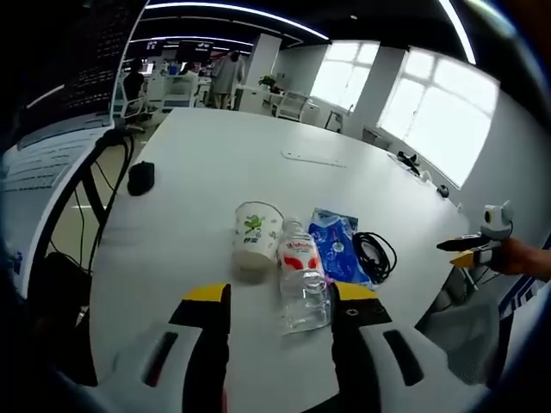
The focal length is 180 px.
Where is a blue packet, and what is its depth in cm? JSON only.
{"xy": [331, 232], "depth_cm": 30.3}
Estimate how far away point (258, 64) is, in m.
4.33
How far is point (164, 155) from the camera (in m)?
0.39
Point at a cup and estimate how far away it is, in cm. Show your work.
Pixel: (259, 221)
Endpoints: (255, 269), (260, 201)
Size in pixels = sqrt((260 - 255)**2 + (269 - 201)**2) = 68 px
Physical size ~ 9.3 cm
Distance from the camera = focal length * physical size / size in pixels = 180 * 9.3 / 68 = 24.6 cm
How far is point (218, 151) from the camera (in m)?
0.48
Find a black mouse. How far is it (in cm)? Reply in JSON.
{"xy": [142, 172], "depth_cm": 27.5}
